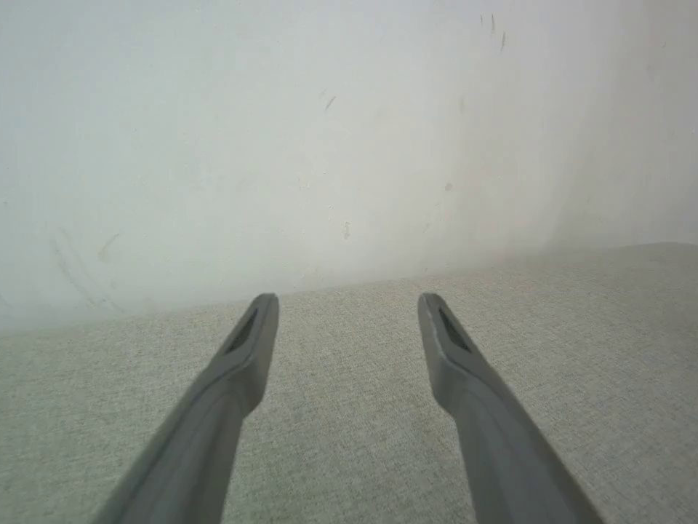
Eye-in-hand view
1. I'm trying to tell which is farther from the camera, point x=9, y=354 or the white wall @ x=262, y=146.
The white wall @ x=262, y=146.
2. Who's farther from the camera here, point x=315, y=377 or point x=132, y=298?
Point x=132, y=298.
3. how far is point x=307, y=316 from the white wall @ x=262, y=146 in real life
0.167 meters.
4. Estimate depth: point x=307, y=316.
0.249 meters.
